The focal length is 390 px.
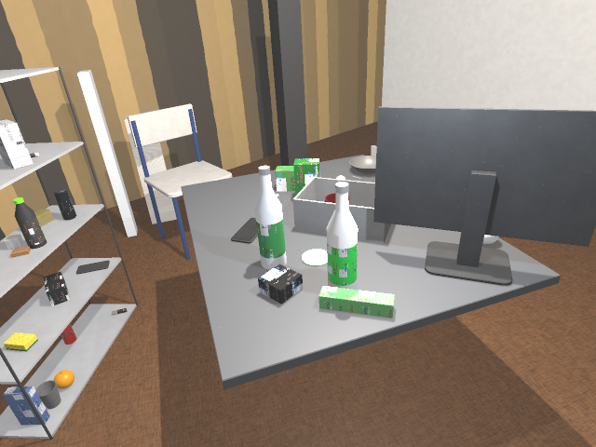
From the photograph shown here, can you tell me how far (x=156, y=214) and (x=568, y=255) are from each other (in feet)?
8.454

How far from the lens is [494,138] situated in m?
0.924

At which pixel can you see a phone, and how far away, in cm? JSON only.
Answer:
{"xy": [246, 232], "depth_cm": 131.6}

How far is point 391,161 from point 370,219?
219 millimetres

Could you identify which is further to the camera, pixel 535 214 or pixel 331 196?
pixel 331 196

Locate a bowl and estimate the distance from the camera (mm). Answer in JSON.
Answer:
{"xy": [364, 164], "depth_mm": 1811}

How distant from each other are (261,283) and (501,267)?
0.654 meters

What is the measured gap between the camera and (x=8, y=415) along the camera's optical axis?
5.006 ft

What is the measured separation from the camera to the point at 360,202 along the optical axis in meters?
1.392

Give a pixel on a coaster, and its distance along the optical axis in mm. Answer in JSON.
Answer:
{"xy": [315, 257], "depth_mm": 1166}

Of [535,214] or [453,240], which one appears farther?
[453,240]

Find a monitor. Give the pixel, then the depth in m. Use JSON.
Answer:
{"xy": [486, 181], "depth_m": 0.951}

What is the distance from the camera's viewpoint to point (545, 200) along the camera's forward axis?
0.950m

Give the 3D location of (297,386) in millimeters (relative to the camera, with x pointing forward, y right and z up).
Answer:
(1584, -2, -663)

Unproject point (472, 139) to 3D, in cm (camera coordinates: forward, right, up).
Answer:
(94.2, 42.4, 20.5)

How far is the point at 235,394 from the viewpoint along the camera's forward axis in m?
1.566

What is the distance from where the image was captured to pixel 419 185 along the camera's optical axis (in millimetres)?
1042

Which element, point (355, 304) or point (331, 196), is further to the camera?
point (331, 196)

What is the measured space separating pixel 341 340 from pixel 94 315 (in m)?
1.650

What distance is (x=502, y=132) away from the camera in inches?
35.93

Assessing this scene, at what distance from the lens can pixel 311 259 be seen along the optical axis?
115.8cm
